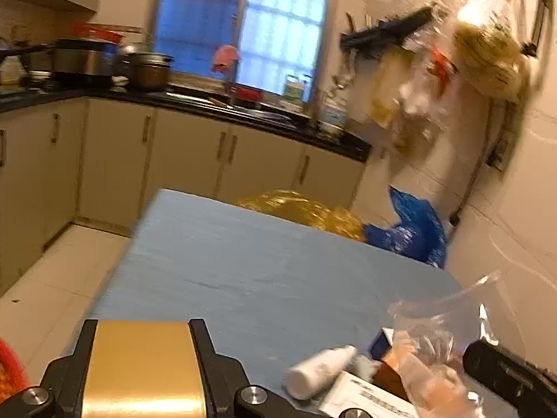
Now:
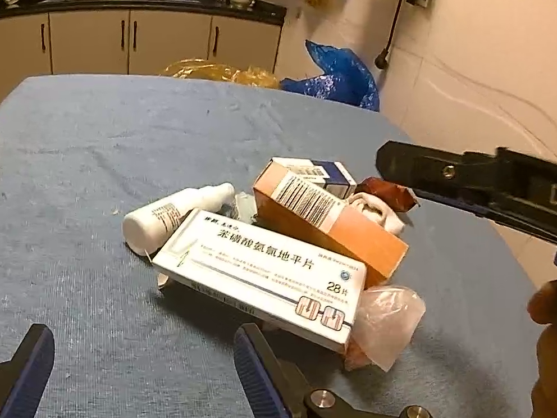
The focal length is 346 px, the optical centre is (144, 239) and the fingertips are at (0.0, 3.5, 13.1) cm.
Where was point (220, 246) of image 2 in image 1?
[365, 405]
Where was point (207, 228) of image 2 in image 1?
[353, 388]
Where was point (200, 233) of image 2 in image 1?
[349, 392]
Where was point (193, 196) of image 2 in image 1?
[334, 356]
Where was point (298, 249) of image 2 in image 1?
[408, 409]
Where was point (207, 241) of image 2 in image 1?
[355, 399]
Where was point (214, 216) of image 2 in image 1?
[355, 378]
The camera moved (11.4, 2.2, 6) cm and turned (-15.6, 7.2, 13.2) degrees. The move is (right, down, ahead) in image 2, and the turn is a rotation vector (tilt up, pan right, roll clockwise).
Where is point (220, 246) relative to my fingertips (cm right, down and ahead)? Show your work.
Same point in image 1: (365, 405)
Lens distortion: too large to triangulate
Depth by eye ≈ 18.4 cm
Right of the camera = (x − centre x) × depth ÷ focal length = (220 − 144) × 18.4 ÷ 346 = 4.0 cm
Down from the camera = (y − centre y) × depth ÷ focal length = (246 − 239) × 18.4 ÷ 346 = 0.4 cm
Offset = (right, down, depth) − fingertips = (4.0, 0.4, 18.4) − (0.0, 3.5, 13.1) = (4.0, -3.1, 5.3) cm
If I closed now, would that point be between the fingertips? no
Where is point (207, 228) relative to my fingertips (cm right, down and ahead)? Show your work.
Same point in image 1: (353, 388)
Lens distortion: too large to triangulate
Depth by eye ≈ 19.6 cm
Right of the camera = (x − centre x) × depth ÷ focal length = (207 − 144) × 19.6 ÷ 346 = 3.6 cm
Down from the camera = (y − centre y) × depth ÷ focal length = (228 − 239) × 19.6 ÷ 346 = -0.6 cm
Offset = (right, down, depth) − fingertips = (3.6, -0.6, 19.6) − (0.0, 3.5, 13.1) = (3.6, -4.1, 6.5) cm
If I closed now, would that point be between the fingertips? no
